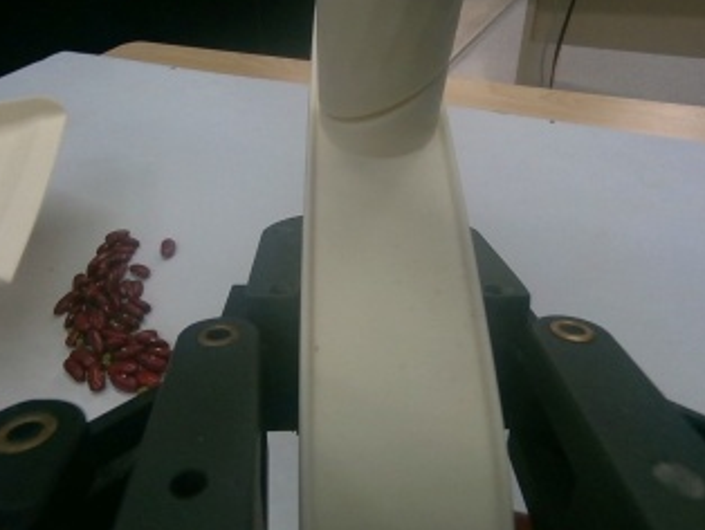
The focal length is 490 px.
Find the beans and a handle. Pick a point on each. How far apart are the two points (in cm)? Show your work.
Beans: pixel (113, 313), depth: about 26.1 cm
Handle: pixel (396, 331), depth: about 7.4 cm
Difference in the image plane: about 12.8 cm
Depth difference = 26.1 - 7.4 = 18.7 cm
Total distance = sqrt(difference in the image plane^2 + depth difference^2) = sqrt(12.8^2 + 18.7^2) = 22.7 cm
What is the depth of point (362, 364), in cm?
7.1
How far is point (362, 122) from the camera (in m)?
0.09
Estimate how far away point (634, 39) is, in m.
1.24
